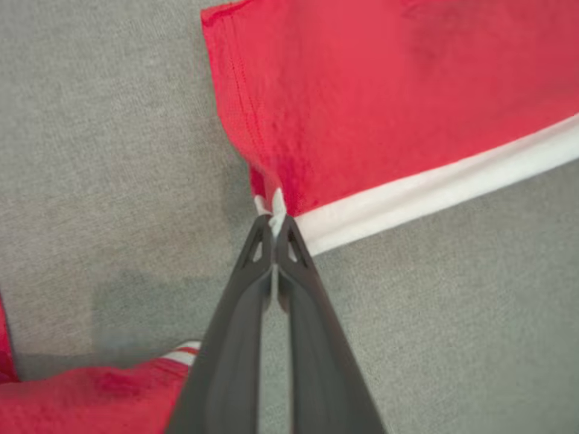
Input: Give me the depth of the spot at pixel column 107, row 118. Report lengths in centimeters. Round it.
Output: 16 centimeters
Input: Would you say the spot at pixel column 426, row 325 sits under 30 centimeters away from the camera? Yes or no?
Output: yes
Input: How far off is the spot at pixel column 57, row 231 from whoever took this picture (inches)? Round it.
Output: 6 inches
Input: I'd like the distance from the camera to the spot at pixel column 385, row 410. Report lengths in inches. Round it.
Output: 8 inches
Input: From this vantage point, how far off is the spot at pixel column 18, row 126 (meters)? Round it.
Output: 0.15 meters
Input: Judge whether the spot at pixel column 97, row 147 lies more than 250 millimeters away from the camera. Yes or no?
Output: no
